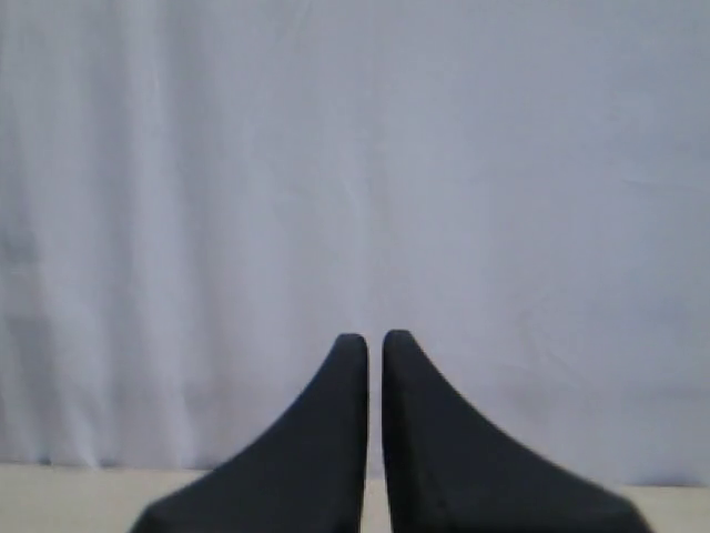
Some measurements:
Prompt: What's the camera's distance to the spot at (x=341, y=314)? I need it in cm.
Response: 71.3 cm

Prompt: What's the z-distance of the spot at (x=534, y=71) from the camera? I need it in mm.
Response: 645 mm

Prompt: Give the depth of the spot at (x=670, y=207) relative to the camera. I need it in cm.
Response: 63.8 cm

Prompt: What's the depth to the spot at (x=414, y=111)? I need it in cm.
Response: 67.2 cm

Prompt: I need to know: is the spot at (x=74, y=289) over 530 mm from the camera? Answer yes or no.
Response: Yes

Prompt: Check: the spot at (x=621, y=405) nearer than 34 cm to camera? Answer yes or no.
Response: No

